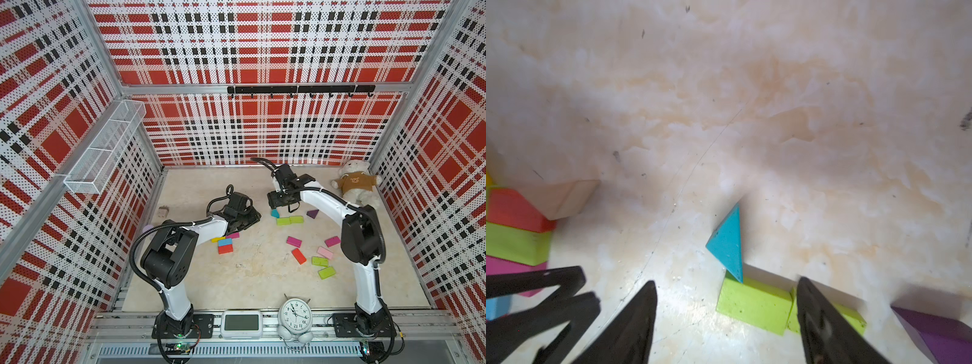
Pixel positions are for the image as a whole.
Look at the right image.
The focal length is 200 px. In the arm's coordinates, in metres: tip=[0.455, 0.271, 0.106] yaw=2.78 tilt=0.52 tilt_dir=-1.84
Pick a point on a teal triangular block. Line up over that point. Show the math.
Teal triangular block: at (730, 246)
Spot straight below the gripper: (727, 253)
Error right in the picture ≈ 0.002 m
Error up in the picture ≈ 0.005 m
Picture right, in the arm's axes = (cos(yaw), sin(yaw)) = (cos(2.78), sin(2.78)) = (-0.935, 0.354)
Picture up, in the arm's axes = (-sin(yaw), cos(yaw)) = (-0.354, -0.935)
Move = error right * picture right + error up * picture up = 0.002 * (-0.935, 0.354) + 0.005 * (-0.354, -0.935) = (-0.004, -0.004) m
Target = tip + move = (0.455, 0.271) + (-0.004, -0.004) = (0.451, 0.267) m
Distance to move = sqrt((-0.004)^2 + (-0.004)^2) = 0.006 m
Lined up before the move (within 0.02 m)? 0.006 < 0.02, so yes
